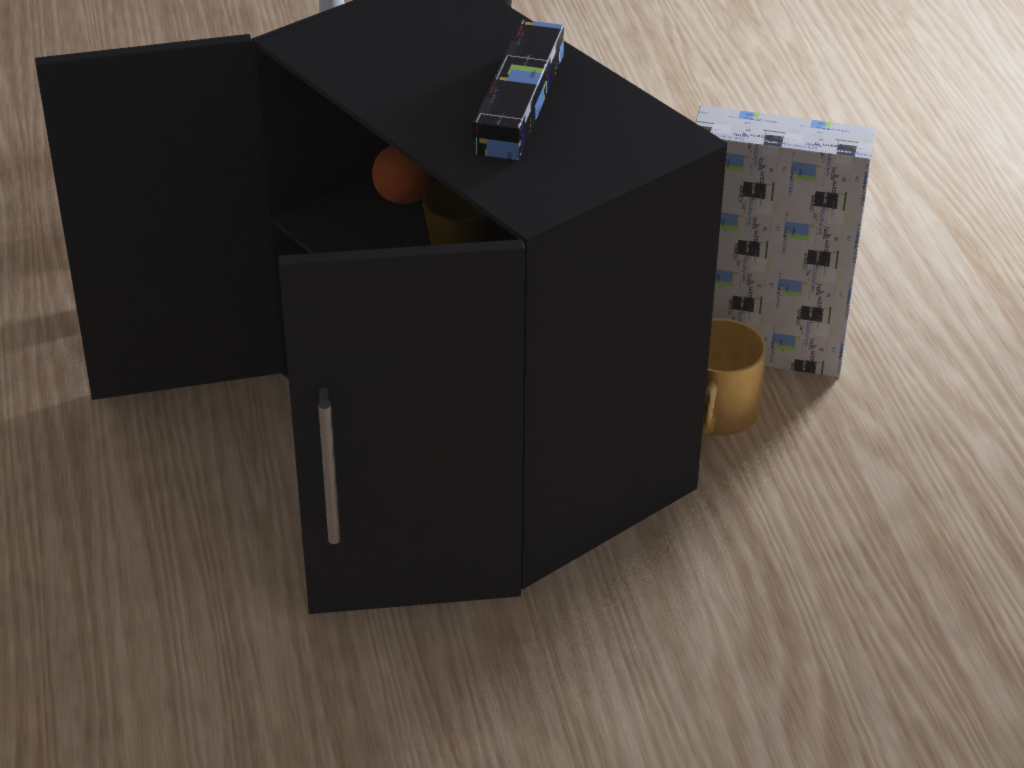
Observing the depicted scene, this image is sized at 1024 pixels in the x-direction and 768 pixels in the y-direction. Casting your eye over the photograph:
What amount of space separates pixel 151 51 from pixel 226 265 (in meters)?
0.263

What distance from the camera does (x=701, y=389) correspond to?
1969mm

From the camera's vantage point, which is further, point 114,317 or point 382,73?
point 114,317

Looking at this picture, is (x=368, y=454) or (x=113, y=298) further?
(x=113, y=298)

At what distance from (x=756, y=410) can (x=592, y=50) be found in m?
0.772

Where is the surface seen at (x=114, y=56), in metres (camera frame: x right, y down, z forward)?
(-0.373, -0.308, 1.905)

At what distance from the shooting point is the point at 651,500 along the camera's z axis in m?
2.015

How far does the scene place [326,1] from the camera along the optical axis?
2.402 m

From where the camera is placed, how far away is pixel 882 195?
8.071 feet

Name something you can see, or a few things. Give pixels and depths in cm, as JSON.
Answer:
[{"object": "box", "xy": [518, 90], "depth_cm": 179.7}]

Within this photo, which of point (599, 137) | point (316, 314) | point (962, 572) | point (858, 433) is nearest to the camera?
point (316, 314)

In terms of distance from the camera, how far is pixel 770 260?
2.118 m

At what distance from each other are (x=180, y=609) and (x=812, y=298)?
732 millimetres

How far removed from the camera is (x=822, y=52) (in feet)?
8.912

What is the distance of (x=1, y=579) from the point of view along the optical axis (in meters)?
1.956

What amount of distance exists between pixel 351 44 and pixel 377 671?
23.22 inches

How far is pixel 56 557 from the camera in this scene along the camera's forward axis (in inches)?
77.92

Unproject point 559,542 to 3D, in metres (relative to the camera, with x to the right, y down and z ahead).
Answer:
(0.046, 0.152, 1.948)
